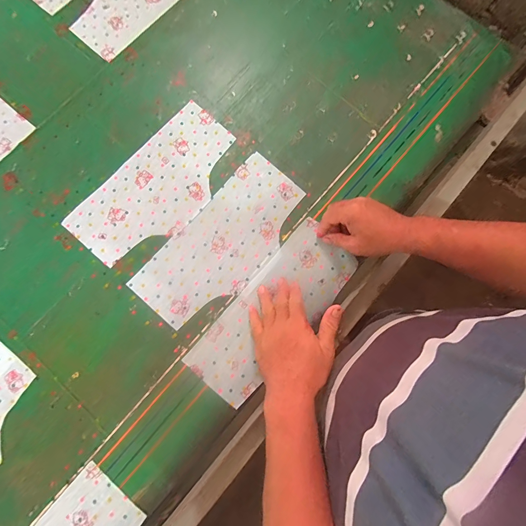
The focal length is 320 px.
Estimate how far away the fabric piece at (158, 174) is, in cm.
56.8
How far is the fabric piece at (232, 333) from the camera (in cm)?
53.2
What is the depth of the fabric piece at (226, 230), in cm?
54.8
